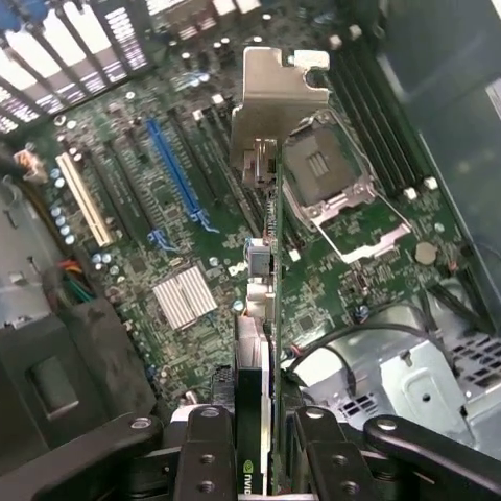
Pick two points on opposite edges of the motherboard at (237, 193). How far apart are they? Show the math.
Actual span ≈ 30.7 cm
Edges: (91, 265), (401, 113)
Apparent span = √((401 - 91)² + (265 - 113)²) = 345 px
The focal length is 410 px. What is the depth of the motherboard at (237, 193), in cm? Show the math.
Depth = focal length · actual span / apparent span = 410 · 30.7 / 345 = 36.5 cm
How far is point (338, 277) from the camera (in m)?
0.368
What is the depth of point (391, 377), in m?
0.288
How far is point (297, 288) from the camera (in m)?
0.367
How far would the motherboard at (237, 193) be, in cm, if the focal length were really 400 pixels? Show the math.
Depth = focal length · actual span / apparent span = 400 · 30.7 / 345 = 35.6 cm
